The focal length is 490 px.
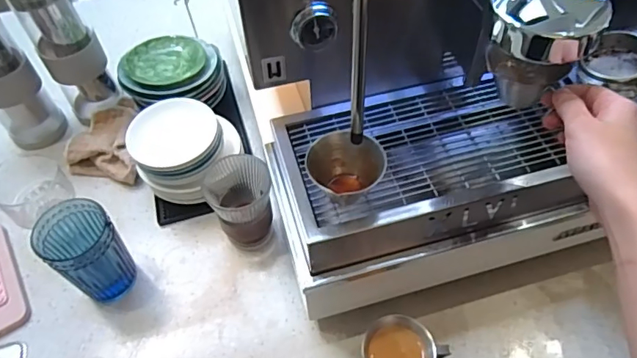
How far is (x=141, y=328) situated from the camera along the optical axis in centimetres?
58.7

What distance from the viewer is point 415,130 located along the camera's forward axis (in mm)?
543

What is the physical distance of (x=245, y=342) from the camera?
57.3 cm

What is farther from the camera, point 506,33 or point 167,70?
point 167,70

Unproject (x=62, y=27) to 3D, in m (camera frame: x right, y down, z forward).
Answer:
(-0.348, -0.206, 0.665)

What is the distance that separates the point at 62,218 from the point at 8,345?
17.0 cm

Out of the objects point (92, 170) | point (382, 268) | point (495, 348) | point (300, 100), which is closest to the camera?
point (382, 268)

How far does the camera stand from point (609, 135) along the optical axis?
0.354 metres

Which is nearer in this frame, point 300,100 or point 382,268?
point 382,268

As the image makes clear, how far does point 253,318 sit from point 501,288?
304mm

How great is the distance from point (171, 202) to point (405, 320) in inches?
13.97

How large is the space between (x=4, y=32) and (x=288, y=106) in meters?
0.395

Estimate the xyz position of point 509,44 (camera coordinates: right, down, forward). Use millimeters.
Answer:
(159, -112, 408)

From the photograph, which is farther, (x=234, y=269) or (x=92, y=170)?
(x=92, y=170)

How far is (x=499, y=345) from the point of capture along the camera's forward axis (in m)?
0.558

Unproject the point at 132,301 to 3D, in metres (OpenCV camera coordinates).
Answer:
(-0.231, 0.153, 0.608)

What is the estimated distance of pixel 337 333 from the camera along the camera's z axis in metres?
0.574

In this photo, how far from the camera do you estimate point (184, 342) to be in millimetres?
574

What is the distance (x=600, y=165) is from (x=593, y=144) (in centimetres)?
1.7

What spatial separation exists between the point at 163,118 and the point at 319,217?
0.939ft

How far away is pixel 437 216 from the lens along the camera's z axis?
1.588ft

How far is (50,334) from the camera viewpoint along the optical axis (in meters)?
0.584

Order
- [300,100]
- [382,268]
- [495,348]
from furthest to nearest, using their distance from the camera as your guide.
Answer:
[300,100] → [495,348] → [382,268]
